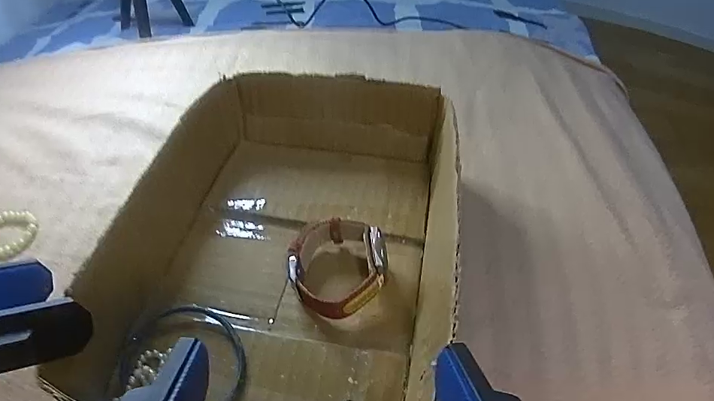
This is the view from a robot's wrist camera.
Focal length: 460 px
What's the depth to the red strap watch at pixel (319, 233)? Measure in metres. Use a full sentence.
In this image, the depth of the red strap watch at pixel (319, 233) is roughly 0.282 metres.
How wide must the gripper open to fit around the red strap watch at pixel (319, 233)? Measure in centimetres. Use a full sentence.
The real width of the red strap watch at pixel (319, 233) is roughly 5.6 centimetres.
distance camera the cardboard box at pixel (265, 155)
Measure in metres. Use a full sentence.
The camera is separated from the cardboard box at pixel (265, 155) by 0.355 metres.
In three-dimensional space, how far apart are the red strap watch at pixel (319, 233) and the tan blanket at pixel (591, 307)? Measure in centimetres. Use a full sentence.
The segment joining the red strap watch at pixel (319, 233) and the tan blanket at pixel (591, 307) has a length of 17.9 centimetres.
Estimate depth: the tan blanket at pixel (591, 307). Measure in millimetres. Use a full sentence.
Measured from the camera, the tan blanket at pixel (591, 307) is 249 millimetres away.
